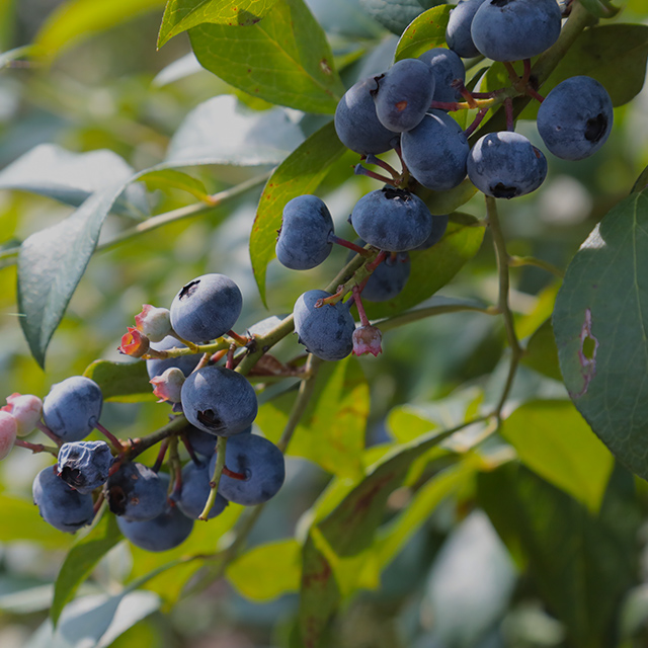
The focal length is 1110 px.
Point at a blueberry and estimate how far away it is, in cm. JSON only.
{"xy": [575, 117], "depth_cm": 16.4}
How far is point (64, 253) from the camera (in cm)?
20.1
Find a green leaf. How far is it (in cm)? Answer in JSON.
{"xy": [351, 536], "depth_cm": 23.2}
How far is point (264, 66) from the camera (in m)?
0.202
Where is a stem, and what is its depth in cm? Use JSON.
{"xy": [503, 299], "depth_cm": 21.0}
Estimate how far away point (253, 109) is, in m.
0.240
